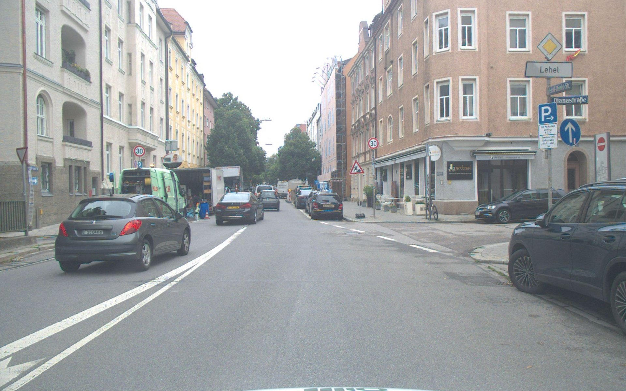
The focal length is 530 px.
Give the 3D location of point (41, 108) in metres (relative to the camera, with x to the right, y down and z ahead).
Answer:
(-13.13, -3.81, 25.02)

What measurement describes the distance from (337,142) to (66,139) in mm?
49341

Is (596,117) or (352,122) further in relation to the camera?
(352,122)

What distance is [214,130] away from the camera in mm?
74769

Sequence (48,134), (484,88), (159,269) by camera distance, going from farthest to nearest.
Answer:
(484,88) > (48,134) > (159,269)

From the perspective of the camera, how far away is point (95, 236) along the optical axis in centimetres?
986

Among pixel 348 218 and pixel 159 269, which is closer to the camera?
pixel 159 269

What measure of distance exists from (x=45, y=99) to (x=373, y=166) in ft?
95.0

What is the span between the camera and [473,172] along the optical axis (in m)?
27.6

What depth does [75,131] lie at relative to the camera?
30.1 meters

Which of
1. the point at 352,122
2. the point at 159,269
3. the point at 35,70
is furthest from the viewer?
the point at 352,122

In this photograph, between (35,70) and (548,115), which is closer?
(35,70)

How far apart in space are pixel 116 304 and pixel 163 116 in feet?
149

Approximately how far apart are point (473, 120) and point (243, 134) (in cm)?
5053

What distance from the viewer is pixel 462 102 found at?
2728 centimetres

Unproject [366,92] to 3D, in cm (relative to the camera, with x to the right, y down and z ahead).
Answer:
(466, -911, 5036)

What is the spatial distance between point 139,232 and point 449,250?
7918mm

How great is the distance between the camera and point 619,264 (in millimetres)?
6046

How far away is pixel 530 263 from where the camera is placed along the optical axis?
27.6ft

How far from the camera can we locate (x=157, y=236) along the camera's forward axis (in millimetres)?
10818

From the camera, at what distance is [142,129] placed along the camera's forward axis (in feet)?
129

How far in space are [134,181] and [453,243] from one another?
14616 millimetres

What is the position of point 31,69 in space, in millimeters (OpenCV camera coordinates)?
(-12690, -5166, 23266)
